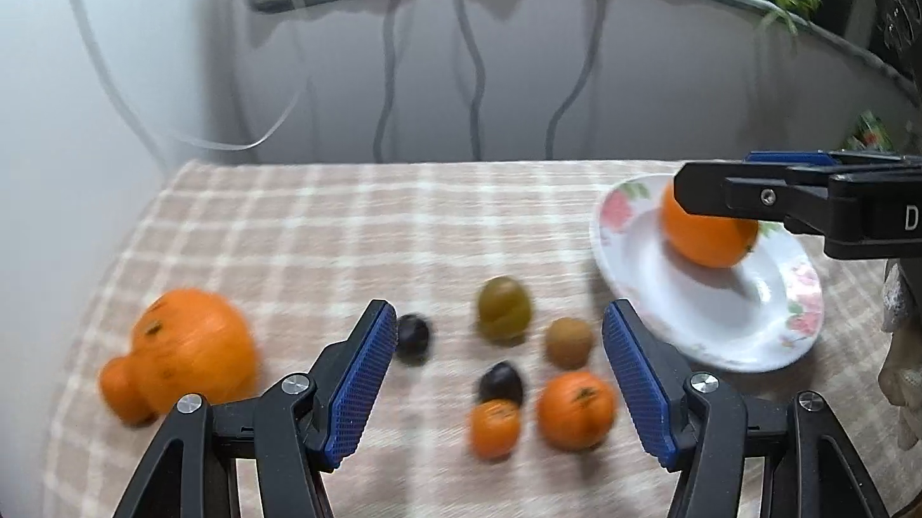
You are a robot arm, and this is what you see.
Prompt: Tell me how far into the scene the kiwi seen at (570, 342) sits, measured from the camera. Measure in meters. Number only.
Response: 0.188

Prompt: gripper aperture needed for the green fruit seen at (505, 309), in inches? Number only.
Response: 1.2

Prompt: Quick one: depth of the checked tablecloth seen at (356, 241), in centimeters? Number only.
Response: 25.3

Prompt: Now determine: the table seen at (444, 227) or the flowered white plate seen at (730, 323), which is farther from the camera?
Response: table

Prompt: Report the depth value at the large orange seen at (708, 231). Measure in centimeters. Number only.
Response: 22.4

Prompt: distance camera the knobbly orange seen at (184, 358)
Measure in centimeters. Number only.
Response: 11.7

